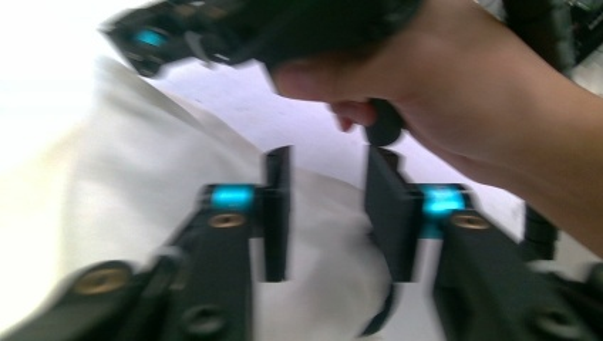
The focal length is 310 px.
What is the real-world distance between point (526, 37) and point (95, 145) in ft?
0.731

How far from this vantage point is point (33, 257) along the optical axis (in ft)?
0.451

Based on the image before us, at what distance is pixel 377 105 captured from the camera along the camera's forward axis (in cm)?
16.1

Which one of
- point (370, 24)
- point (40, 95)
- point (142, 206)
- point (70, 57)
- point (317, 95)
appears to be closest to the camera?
point (370, 24)

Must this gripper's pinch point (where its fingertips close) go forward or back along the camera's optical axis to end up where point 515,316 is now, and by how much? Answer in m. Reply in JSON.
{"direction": "back", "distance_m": 0.062}

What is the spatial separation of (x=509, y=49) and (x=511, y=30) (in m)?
0.013

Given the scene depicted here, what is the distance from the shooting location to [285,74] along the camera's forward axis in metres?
0.132

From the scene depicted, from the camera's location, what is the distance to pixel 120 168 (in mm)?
177

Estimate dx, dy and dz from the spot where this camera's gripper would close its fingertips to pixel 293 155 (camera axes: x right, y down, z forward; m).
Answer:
(-0.016, -0.013, 0.112)

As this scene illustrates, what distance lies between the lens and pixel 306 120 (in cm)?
25.2

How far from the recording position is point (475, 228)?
0.073 metres

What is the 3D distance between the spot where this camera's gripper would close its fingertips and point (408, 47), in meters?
0.056

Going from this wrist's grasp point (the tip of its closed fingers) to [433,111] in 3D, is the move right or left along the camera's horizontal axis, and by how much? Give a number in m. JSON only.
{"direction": "right", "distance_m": 0.044}

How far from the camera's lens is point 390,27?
106 millimetres

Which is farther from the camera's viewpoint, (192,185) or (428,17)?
(192,185)

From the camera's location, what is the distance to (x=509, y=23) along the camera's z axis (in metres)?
0.121

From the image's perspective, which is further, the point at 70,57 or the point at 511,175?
the point at 70,57

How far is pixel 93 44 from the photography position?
0.233 m

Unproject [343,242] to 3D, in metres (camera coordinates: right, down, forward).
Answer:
(0.026, 0.044, 0.190)

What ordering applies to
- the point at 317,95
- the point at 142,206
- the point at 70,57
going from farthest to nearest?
the point at 70,57 > the point at 142,206 > the point at 317,95

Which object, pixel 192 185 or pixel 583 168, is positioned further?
pixel 192 185

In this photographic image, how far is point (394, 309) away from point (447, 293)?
11.0 centimetres

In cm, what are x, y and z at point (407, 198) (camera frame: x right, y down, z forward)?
(2.9, 0.8, 8.4)

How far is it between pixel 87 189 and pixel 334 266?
142mm

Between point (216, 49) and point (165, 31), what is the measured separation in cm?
2.6

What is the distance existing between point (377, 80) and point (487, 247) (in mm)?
78

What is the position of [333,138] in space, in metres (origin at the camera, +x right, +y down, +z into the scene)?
(0.025, -0.026, 0.248)
